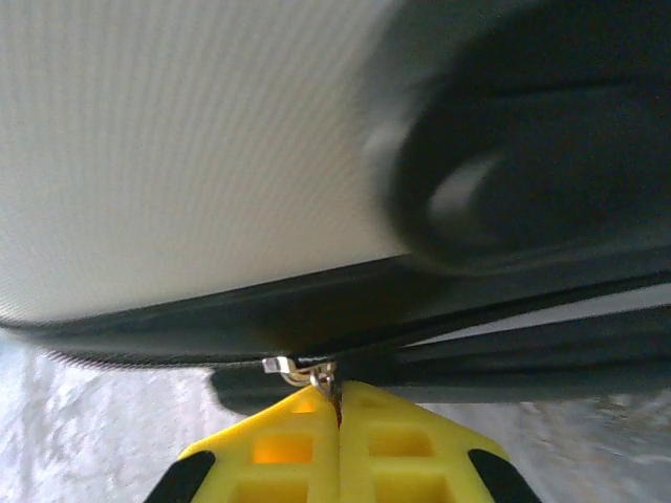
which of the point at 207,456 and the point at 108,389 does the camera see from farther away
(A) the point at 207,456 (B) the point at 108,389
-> B
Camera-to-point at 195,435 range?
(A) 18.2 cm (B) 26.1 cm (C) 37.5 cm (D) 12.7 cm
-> A
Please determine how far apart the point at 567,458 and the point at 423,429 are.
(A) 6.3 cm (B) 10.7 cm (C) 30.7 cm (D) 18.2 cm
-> B
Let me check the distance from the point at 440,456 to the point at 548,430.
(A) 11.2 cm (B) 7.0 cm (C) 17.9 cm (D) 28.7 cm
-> A
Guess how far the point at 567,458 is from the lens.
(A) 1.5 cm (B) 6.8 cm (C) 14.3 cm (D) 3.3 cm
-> C
